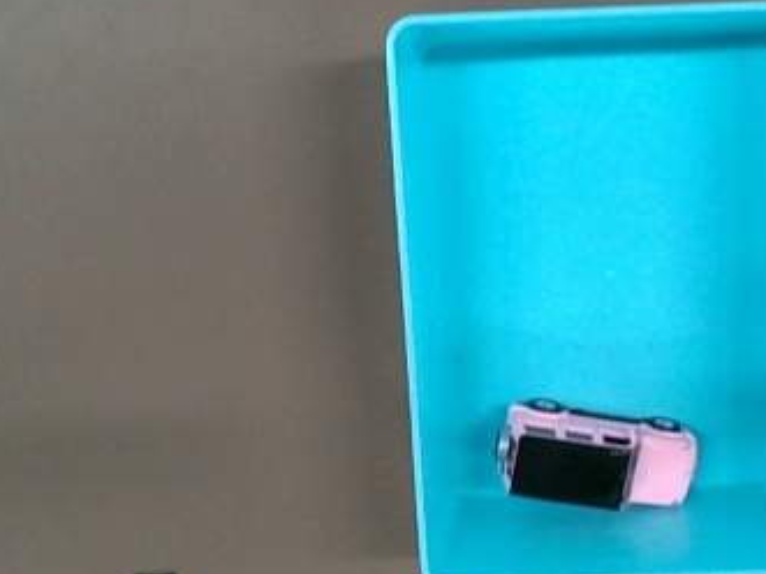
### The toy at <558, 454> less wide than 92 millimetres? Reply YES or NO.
YES

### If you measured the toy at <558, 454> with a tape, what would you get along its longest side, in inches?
4.7 inches

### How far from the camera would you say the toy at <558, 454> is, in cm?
52.0 centimetres

